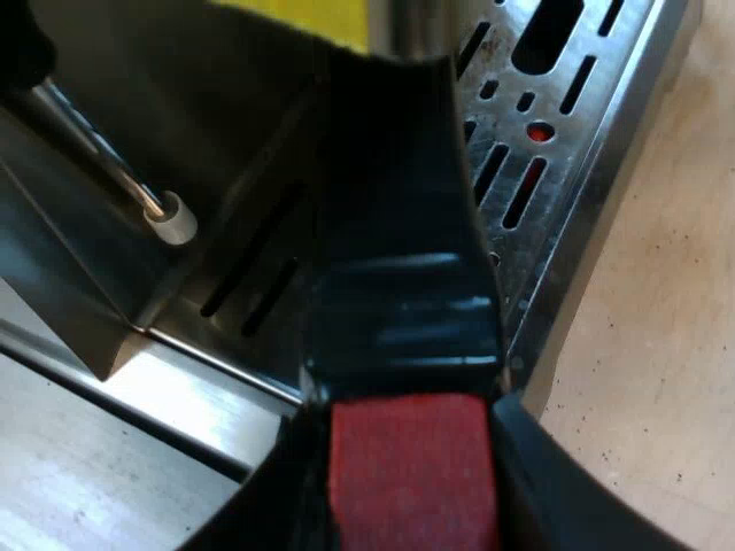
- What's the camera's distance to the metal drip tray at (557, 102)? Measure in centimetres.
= 28
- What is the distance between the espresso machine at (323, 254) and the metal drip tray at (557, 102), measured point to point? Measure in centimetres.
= 22
